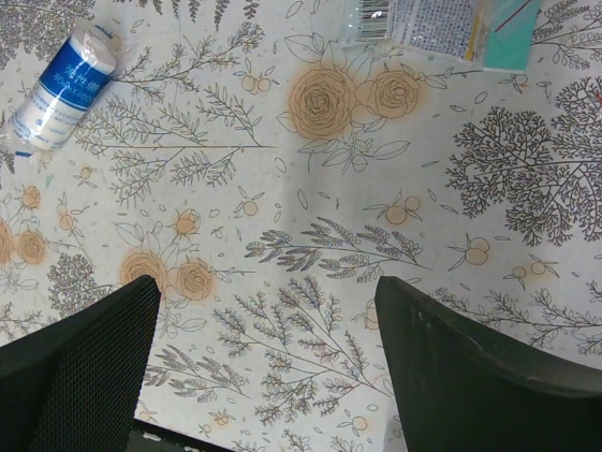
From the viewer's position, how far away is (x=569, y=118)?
0.238 metres

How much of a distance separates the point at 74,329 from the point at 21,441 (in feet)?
0.095

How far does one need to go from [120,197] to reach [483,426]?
0.966ft

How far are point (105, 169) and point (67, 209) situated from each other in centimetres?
4.8

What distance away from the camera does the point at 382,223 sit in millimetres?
269

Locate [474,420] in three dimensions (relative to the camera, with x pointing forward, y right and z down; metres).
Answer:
(0.082, 0.030, 0.034)

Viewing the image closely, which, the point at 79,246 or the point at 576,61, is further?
the point at 79,246

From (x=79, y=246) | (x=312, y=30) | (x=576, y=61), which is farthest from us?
(x=79, y=246)

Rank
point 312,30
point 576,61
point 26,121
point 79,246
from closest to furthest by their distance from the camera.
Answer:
point 576,61 < point 312,30 < point 26,121 < point 79,246

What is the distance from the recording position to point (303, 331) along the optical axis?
0.291 meters

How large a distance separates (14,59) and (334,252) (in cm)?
28.3

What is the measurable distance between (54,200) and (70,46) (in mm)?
117

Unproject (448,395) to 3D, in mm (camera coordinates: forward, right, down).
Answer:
(94, 29, 34)

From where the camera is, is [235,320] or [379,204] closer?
[379,204]

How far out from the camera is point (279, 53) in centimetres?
27.7

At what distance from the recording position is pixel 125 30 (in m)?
0.306

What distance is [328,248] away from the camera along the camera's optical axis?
280 mm

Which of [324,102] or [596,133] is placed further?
[324,102]

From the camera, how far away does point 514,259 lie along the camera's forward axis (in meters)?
0.252

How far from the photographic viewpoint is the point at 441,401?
0.318 ft

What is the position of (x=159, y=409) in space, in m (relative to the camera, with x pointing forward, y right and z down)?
(0.330, -0.103, 0.133)

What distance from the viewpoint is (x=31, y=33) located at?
329mm
